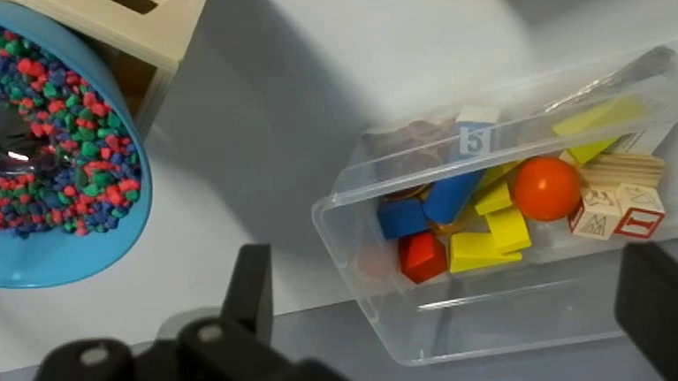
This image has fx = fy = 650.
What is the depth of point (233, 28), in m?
0.477
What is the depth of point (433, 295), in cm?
63.2
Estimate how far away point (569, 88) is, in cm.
48.3
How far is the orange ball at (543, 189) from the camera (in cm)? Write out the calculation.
Real span ≈ 5.3 cm
Endpoints: (510, 189), (582, 189)
Span in the image = 582 - 510 = 72 px
Depth = focal length * real span / span in the image = 650 * 5.3 / 72 = 47.8 cm
